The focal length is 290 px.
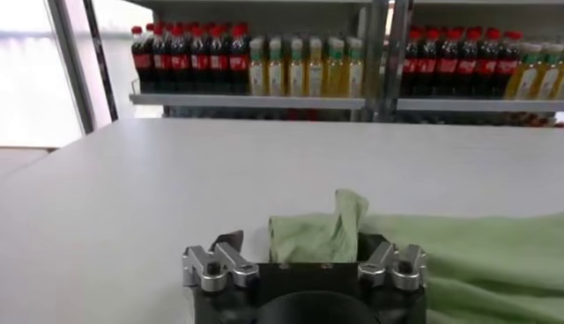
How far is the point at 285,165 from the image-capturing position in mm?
408

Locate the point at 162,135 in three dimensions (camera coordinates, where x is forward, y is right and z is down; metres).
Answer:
(0.505, -0.208, -0.055)

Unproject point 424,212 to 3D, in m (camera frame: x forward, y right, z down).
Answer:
(0.313, 0.154, 0.050)

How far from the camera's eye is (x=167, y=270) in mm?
235

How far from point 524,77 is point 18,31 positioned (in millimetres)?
2477

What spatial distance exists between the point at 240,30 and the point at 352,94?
0.465 metres

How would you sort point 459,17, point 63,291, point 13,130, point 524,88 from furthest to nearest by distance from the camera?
point 13,130 > point 459,17 > point 524,88 > point 63,291

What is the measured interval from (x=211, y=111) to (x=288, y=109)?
35.2cm

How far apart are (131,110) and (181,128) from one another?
4.889 ft

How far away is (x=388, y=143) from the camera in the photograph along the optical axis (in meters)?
0.487

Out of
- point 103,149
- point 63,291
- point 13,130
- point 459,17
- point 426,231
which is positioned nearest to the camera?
point 63,291

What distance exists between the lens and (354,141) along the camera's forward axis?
0.490 meters

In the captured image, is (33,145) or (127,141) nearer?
(127,141)

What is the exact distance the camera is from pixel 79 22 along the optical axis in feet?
5.278

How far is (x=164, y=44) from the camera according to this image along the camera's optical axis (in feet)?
3.368

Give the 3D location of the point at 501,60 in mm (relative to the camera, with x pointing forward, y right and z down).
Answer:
(1014, 774, -374)

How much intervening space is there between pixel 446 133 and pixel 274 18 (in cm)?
100.5

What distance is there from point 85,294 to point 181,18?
1354 mm

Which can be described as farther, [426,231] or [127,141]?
[127,141]

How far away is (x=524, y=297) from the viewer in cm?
19.6

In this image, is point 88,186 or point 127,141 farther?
point 127,141

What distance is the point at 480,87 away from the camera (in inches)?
41.49

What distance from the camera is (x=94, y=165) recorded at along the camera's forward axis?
1.298 feet
